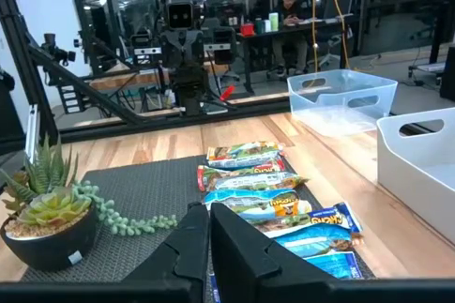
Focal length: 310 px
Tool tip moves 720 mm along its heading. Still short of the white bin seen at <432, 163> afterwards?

no

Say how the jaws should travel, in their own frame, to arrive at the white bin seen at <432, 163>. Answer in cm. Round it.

33 cm right, 9 cm down, 29 cm forward

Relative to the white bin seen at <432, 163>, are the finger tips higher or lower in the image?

lower

